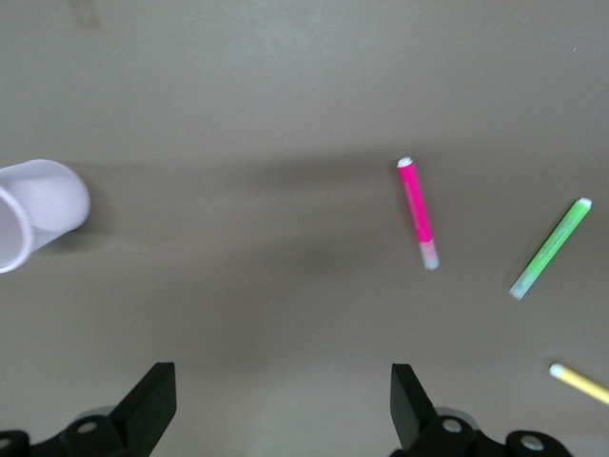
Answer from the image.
How far must the end effector travel sideways and vertically to aim directly at the pink marker?
(a) 13 cm to the left and 6 cm down
(b) 13 cm to the right and 6 cm down
(c) 13 cm to the right and 6 cm up
(d) 13 cm to the left and 6 cm up

c

I'm teleoperating. How do I nudge the gripper in its own frame to get to the lime-green pen?
(a) 29 cm to the right, 2 cm down and 26 cm forward
(b) 29 cm to the left, 2 cm up and 26 cm forward
(c) 29 cm to the right, 2 cm up and 26 cm forward
(d) 29 cm to the left, 2 cm down and 26 cm forward

c

I'd like to know the vertical offset, gripper frame, from my fingers' line to the pale pink cup.
(a) 7 cm down
(b) 7 cm up

b

The gripper must shift which way to line up with the pale pink cup, left or right?
(a) left
(b) right

a

what's the forward distance to the pale pink cup from the fingertips along the tool axis
(a) 11 cm
(b) 17 cm

b

